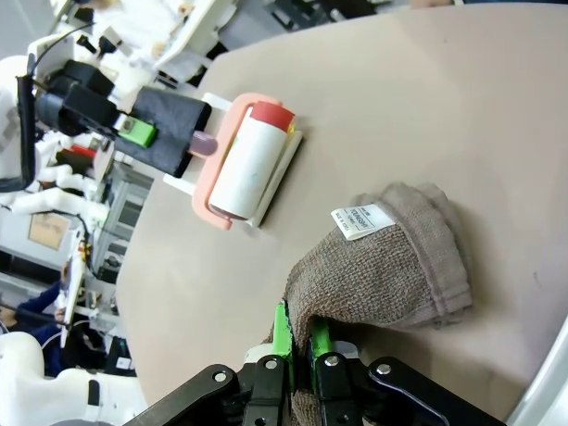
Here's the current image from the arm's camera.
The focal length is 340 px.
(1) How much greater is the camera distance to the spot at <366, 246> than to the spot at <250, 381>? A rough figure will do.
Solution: 1 inch.
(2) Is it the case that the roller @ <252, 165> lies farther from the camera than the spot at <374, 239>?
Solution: Yes.
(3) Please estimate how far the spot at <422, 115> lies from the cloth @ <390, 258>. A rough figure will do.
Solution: 6 inches.
